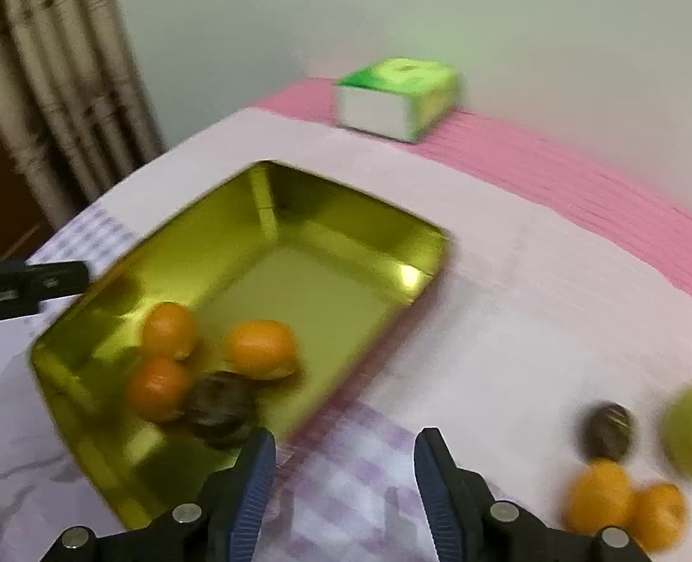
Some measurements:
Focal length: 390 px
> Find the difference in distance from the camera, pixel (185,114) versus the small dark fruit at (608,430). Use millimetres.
725
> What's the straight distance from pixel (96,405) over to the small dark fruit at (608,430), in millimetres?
317
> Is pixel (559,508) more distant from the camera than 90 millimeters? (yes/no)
yes
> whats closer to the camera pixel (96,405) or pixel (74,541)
pixel (74,541)
